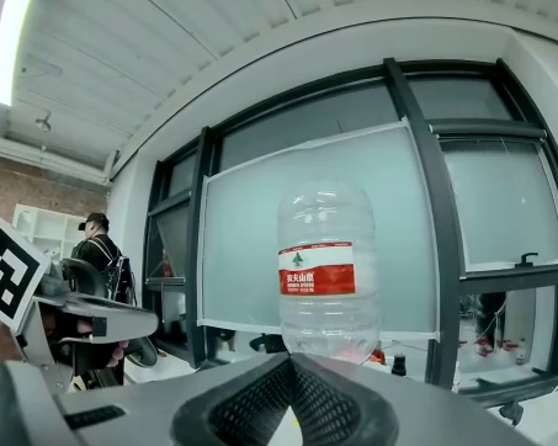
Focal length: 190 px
Please tell me the depth of the spot at pixel (x=343, y=335) as seen from the camera. I need it in mm. Digits only.
287
Need the closer of the spot at pixel (x=333, y=125) and the spot at pixel (x=139, y=283) to the camera.
spot at pixel (x=333, y=125)
How far from the camera would you say the spot at pixel (x=361, y=309) is in mm? Digits only.
299
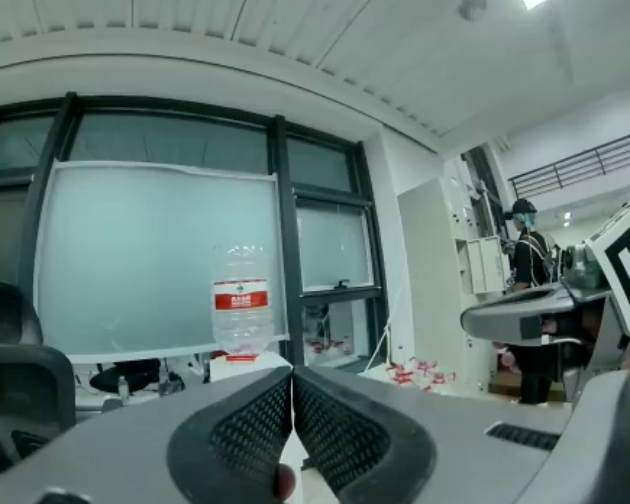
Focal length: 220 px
Please tell me the depth of the spot at pixel (x=342, y=112) as seen from the camera. I need it in mm. Digits only.
1709
Need the closer of the spot at pixel (x=309, y=177) and the spot at pixel (x=442, y=128) to the camera.
spot at pixel (x=309, y=177)
How far from the camera would you say the spot at pixel (x=342, y=212) is in mm? Digits only.
1909
